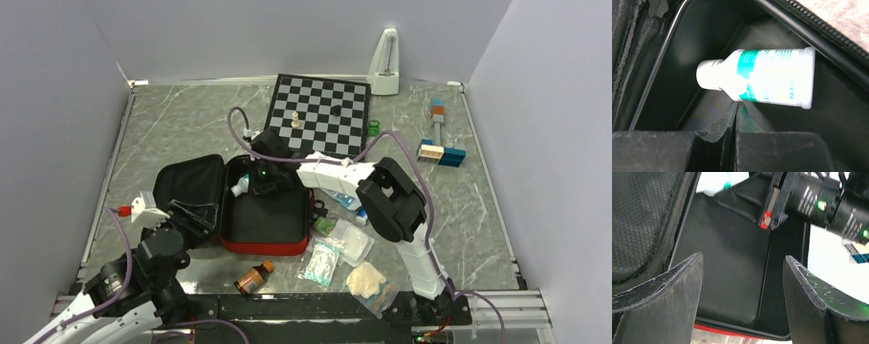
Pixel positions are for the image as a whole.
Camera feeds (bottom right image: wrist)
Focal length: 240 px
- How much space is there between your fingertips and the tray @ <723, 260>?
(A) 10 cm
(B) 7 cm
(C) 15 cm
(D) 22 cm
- (D)
